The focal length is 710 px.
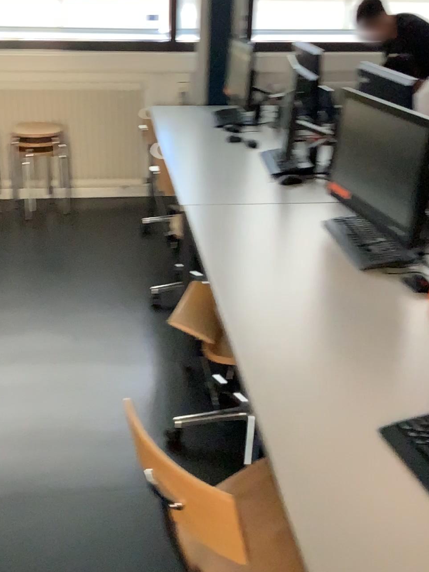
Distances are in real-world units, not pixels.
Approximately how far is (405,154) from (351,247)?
0.36m

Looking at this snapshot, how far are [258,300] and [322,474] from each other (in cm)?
73

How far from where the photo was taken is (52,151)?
15.6ft

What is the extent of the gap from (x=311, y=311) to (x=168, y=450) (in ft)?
2.98

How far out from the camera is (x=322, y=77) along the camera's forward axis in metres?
4.55

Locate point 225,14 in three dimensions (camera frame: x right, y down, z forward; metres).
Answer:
(0.07, -1.80, 4.64)

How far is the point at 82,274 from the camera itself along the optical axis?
3.92 metres

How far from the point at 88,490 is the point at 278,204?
1307 mm

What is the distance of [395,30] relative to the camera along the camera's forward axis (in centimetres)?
426

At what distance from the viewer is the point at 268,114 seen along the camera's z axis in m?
4.29

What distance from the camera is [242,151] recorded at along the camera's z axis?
12.1ft

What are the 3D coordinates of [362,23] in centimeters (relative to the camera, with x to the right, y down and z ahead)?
(92, -163, 441)

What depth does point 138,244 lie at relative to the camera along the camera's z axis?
4.38 metres

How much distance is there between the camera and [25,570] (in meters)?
2.01

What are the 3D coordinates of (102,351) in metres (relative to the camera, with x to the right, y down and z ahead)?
(-0.50, 0.29, 3.16)

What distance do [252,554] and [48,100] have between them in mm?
4101

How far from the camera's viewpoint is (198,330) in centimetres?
246

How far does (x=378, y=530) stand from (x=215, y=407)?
5.31 feet
